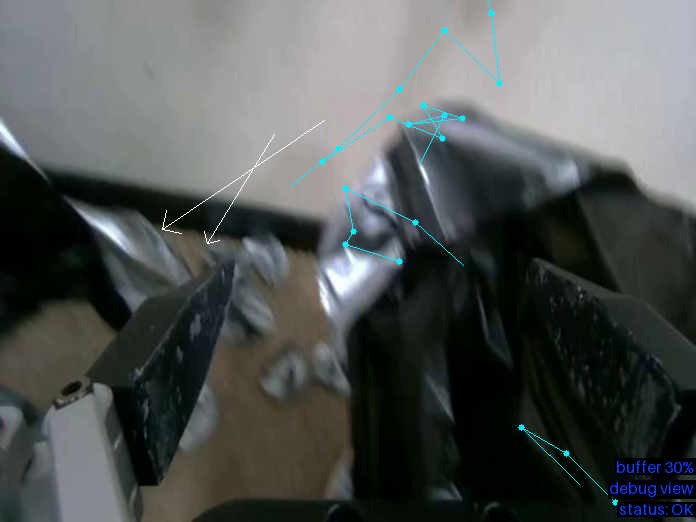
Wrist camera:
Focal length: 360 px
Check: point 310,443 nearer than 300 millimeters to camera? no
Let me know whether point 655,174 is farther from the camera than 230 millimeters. yes
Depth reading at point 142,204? 430 millimeters
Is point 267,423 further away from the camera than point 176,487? yes
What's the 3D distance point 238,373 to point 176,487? 103 millimeters
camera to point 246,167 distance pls 422 millimeters
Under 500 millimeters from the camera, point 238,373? yes
